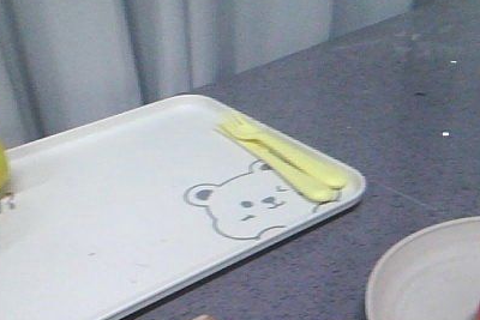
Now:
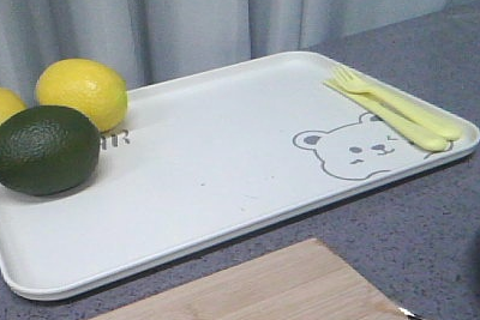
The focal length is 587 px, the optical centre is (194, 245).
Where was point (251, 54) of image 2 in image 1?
[143, 98]
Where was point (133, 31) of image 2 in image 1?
[14, 84]
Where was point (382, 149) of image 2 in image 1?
[272, 202]
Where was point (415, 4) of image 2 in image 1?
[302, 37]
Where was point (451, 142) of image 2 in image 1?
[338, 190]
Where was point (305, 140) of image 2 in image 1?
[197, 196]
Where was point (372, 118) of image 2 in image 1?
[262, 166]
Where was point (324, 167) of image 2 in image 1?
[216, 225]
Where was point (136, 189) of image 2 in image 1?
[20, 265]
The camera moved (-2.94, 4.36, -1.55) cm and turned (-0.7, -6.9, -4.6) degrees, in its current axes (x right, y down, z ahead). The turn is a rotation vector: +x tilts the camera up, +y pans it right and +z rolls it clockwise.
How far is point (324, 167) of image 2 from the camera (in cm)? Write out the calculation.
In image 1: (216, 225)
Lens distortion: small
Without the rotation = (216, 225) rotated by (0.7, 6.9, 4.6) degrees = (289, 222)
Parallax in y = 222 - 167 = 55 px
Pixels from centre = 222 - 245 = -23 px
Depth = (focal length × move down - pixels from centre × move ahead) / parallax = (587 × 4.36 - (-23) × (-1.55)) / 55 = (2559.32 - 35.65) / 55 = 2523.67 / 55 = 45.9 cm
